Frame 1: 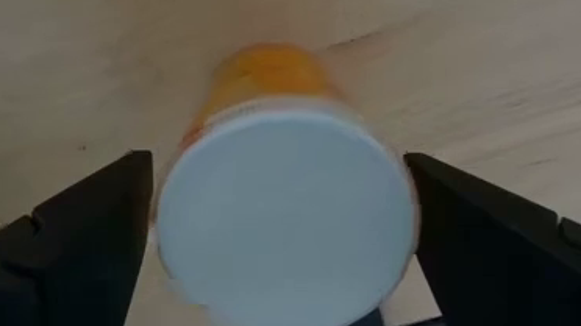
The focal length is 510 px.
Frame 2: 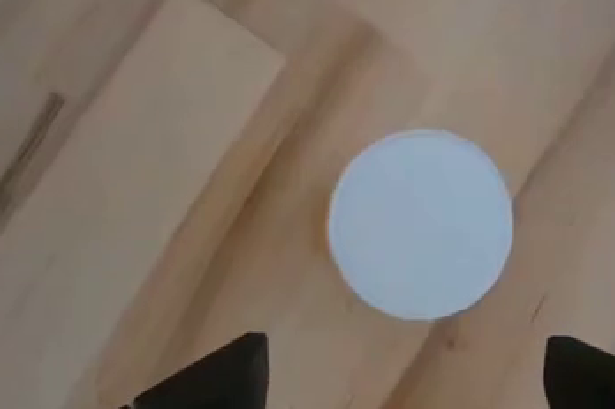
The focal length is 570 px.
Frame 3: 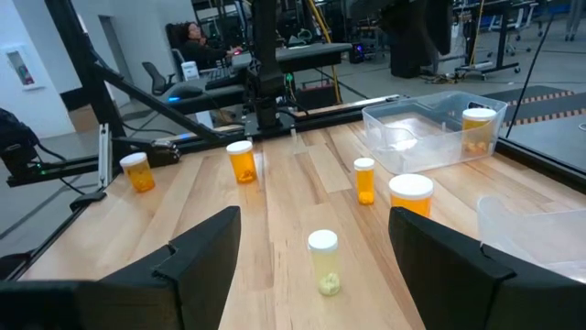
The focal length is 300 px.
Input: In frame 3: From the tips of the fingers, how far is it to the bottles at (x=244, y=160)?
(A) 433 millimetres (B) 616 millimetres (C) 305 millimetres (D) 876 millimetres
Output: (A) 433 millimetres
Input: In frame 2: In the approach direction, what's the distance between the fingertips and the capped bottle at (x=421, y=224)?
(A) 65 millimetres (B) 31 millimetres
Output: (B) 31 millimetres
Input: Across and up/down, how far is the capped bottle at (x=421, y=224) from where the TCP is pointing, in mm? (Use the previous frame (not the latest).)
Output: Right by 4 millimetres, then up by 19 millimetres.
